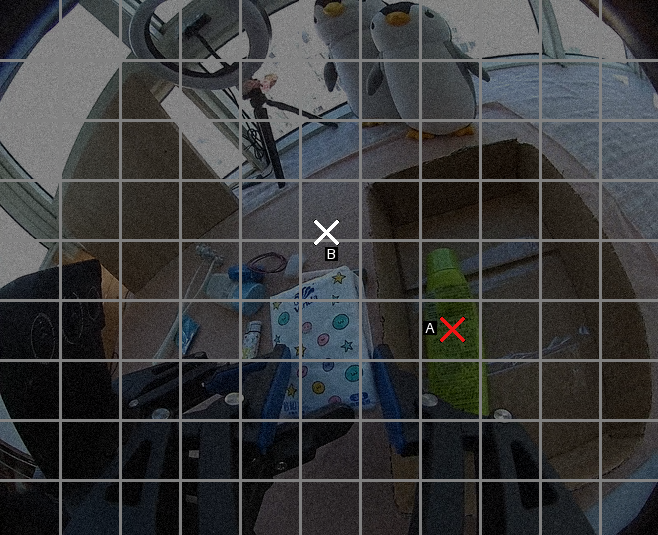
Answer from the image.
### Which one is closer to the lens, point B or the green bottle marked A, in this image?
green bottle marked A

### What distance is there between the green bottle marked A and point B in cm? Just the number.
20.2

